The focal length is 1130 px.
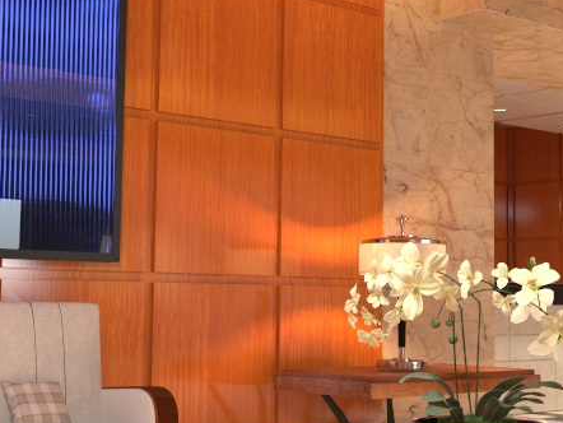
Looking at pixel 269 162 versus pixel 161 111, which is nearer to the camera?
pixel 161 111

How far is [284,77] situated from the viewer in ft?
20.2

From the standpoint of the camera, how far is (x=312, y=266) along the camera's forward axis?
6.23 metres

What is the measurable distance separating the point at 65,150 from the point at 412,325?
8.30 ft

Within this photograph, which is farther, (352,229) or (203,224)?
(352,229)

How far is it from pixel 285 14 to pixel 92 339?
2.20 metres

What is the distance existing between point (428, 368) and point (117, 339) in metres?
1.69

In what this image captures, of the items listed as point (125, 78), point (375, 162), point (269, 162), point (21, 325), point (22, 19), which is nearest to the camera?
point (21, 325)

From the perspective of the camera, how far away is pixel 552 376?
33.3 feet

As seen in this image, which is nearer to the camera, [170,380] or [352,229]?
[170,380]

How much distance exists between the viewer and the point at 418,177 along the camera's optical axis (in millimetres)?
6868

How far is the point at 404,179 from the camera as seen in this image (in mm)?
6789

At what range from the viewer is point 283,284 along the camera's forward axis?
20.1ft

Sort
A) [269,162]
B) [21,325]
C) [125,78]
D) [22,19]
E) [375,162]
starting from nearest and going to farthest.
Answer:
1. [21,325]
2. [22,19]
3. [125,78]
4. [269,162]
5. [375,162]

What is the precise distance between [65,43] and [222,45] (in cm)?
95

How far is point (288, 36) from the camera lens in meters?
6.21

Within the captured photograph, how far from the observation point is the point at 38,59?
5178 mm

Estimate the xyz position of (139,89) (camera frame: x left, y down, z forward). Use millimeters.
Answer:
(697, -600, 5573)

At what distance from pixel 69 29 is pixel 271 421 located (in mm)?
2291

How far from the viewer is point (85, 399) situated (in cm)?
493

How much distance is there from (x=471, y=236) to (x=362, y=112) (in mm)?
1214

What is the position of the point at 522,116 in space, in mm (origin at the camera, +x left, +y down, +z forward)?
(-2558, -1006, 11850)

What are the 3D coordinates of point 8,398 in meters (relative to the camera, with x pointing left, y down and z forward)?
(1.11, 0.76, 4.65)
